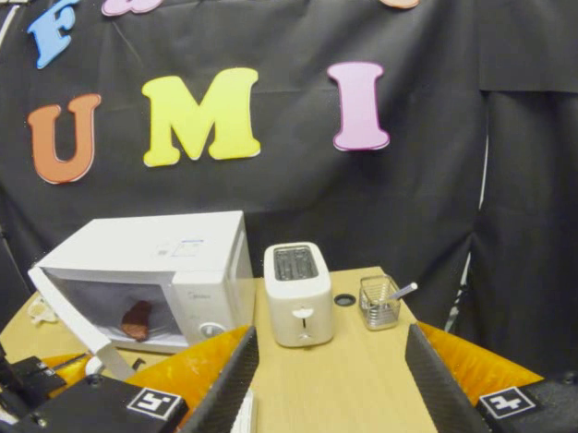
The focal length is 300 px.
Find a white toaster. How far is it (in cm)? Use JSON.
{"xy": [295, 267], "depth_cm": 61.0}
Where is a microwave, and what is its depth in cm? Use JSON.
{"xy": [164, 260], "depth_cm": 43.8}
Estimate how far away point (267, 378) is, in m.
0.468
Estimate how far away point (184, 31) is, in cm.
66.4
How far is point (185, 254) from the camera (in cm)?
46.6
